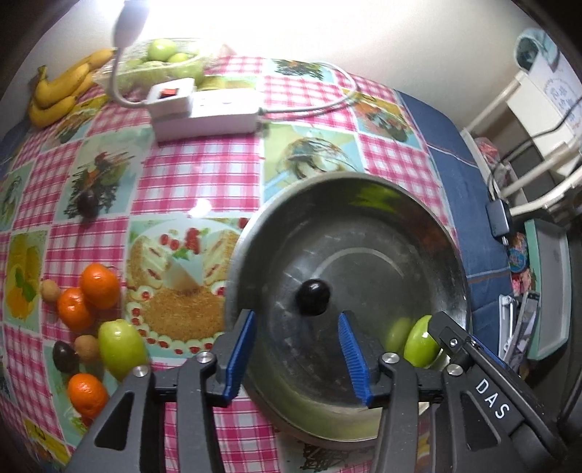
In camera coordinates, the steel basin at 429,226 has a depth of 196 mm.
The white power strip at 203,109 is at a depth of 170 mm.
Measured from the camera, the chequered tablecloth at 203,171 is 184 mm away.
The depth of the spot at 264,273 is 163 mm.
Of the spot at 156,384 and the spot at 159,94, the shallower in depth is the spot at 156,384.
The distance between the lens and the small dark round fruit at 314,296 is 155 mm.
